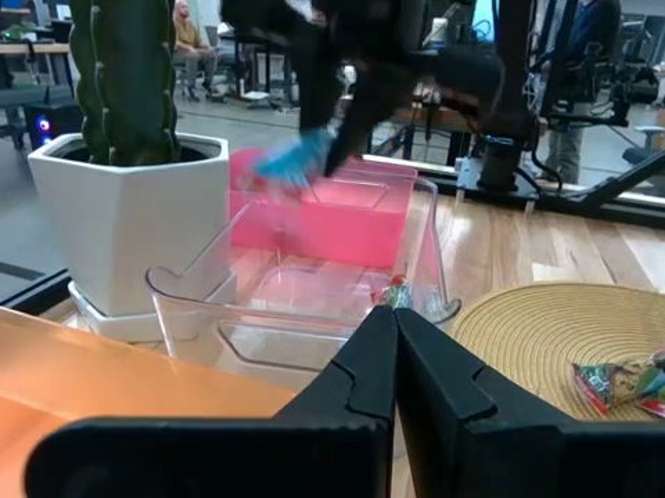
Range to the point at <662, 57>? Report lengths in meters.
3.693 m.

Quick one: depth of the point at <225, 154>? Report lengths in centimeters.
34.5 cm.

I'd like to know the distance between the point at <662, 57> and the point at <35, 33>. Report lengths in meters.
4.693 m.

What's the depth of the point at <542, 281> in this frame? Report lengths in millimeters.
473 mm.

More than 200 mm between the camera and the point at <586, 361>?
Yes.

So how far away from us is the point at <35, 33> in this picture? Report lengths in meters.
2.659 m.

